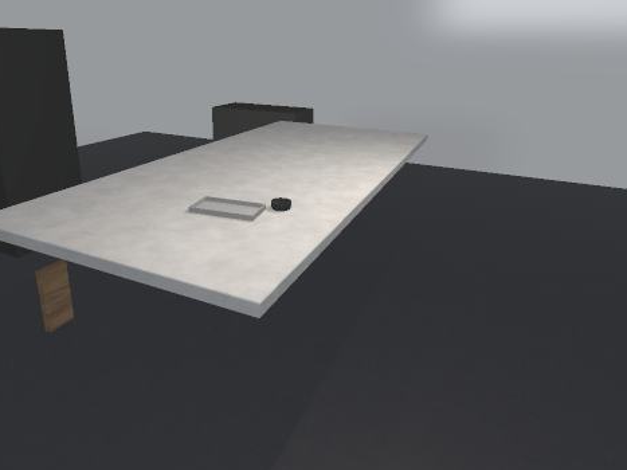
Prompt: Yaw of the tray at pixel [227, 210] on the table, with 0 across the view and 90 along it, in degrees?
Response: 15

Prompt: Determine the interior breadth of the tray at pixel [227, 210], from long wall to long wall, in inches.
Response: 3.4

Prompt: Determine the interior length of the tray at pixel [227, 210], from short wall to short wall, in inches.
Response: 6.5

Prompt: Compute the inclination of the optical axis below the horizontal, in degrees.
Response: 23

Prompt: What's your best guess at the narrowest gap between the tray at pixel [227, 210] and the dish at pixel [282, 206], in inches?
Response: 0.5

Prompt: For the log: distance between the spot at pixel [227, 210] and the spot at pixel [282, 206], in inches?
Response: 5.5

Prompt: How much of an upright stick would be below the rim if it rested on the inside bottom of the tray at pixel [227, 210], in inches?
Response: 0.4

